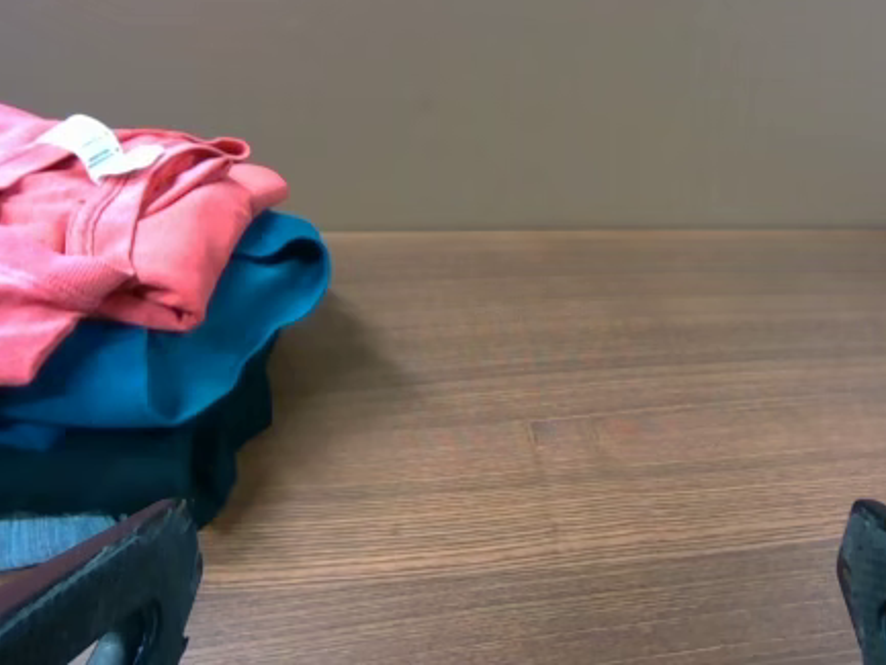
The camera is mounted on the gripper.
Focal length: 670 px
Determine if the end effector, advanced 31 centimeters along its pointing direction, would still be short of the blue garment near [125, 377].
No.
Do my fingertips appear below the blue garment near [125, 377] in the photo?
Yes.
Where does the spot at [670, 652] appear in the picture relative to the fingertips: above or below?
Below.
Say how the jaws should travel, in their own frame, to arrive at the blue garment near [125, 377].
15.9 centimeters left / 7.2 centimeters down / 15.1 centimeters forward.
